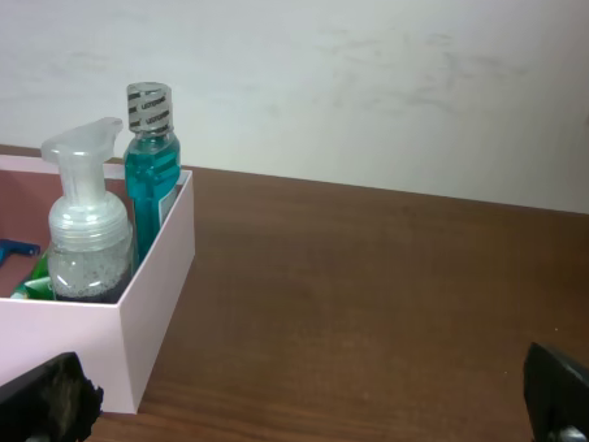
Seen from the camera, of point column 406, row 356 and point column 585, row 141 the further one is point column 585, row 141.
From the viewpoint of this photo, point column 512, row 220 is 57.8 centimetres away.
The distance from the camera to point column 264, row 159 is 62.7 centimetres.
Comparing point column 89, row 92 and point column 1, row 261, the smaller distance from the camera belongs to point column 1, row 261.
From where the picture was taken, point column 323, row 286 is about 40.7 centimetres away.
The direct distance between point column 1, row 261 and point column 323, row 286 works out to 30.2 centimetres.
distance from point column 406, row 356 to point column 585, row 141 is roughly 44.0 centimetres
